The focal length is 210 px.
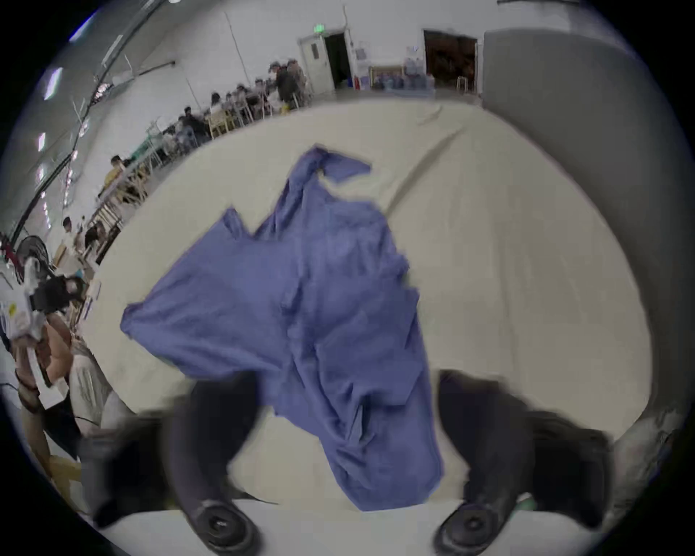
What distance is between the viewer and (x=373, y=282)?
0.234m

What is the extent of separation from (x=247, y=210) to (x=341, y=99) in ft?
17.423

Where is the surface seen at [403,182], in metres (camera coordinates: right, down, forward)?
(0.105, -0.178, 0.347)

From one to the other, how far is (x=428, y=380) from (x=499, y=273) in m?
0.167

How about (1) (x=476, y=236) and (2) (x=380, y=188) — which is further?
(2) (x=380, y=188)

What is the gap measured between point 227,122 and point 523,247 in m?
6.059

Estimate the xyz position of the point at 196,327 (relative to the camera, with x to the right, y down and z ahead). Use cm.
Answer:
(-21.6, 7.0, 23.7)

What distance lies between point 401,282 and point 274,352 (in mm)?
170

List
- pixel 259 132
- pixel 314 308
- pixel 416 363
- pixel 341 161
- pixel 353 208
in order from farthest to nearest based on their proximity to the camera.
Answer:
1. pixel 259 132
2. pixel 341 161
3. pixel 353 208
4. pixel 314 308
5. pixel 416 363

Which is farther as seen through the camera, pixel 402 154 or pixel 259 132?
pixel 259 132

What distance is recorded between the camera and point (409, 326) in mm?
206

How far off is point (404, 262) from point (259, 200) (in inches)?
13.20

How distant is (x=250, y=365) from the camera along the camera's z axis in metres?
0.207

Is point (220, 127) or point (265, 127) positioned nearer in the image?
point (265, 127)

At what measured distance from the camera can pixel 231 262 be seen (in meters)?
0.296

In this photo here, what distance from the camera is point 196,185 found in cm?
58.7

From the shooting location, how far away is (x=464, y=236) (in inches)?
10.31

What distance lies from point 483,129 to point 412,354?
2.665ft

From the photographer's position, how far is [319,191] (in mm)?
342

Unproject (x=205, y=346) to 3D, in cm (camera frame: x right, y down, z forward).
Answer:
(-18.9, 9.0, 22.1)

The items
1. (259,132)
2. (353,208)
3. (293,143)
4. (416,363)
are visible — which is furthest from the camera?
(259,132)

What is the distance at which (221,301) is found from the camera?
0.255 meters

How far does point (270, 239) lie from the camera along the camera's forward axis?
30.7cm
